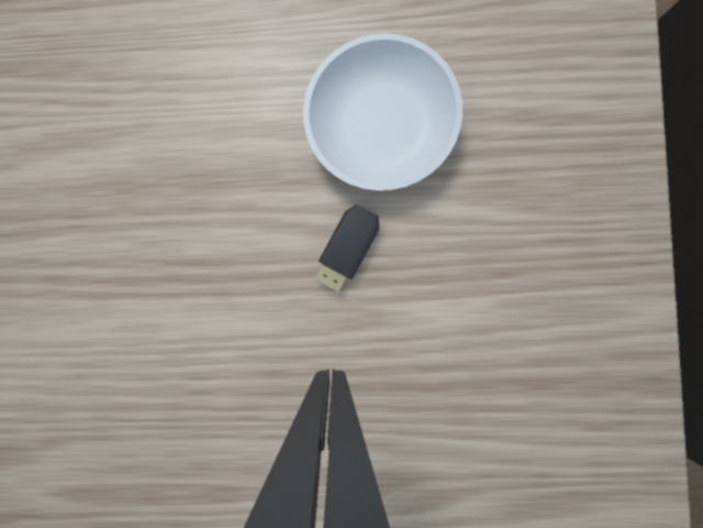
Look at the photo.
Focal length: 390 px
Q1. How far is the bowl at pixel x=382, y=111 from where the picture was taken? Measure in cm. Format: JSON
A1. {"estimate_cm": 20.7}

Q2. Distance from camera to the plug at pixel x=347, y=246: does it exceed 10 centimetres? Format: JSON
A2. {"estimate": true}

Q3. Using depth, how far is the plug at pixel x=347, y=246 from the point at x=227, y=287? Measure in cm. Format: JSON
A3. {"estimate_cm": 7.1}

